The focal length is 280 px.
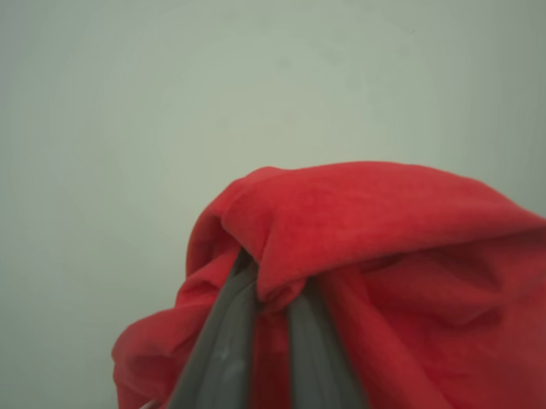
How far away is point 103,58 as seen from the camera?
44.8cm

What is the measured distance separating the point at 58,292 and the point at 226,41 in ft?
1.633

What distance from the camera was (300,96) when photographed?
464mm

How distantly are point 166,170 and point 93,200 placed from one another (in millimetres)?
127

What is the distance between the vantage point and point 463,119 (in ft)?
1.533

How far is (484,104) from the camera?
0.461 m

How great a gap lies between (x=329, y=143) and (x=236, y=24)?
0.228 meters

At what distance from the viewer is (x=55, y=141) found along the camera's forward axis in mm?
463

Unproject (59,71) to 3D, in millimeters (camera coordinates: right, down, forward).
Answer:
(-334, -208, 450)

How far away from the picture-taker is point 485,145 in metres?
0.480

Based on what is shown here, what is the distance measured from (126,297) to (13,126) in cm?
33.7

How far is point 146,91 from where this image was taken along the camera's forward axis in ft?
1.512

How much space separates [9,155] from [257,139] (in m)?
0.405

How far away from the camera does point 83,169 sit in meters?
0.459

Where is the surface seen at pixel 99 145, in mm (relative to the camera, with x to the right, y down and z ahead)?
(-280, -95, 463)

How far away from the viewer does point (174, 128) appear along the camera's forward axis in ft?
1.538

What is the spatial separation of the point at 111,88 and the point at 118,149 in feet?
0.314

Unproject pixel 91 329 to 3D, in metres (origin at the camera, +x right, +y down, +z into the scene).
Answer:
(-0.325, 0.223, 0.486)
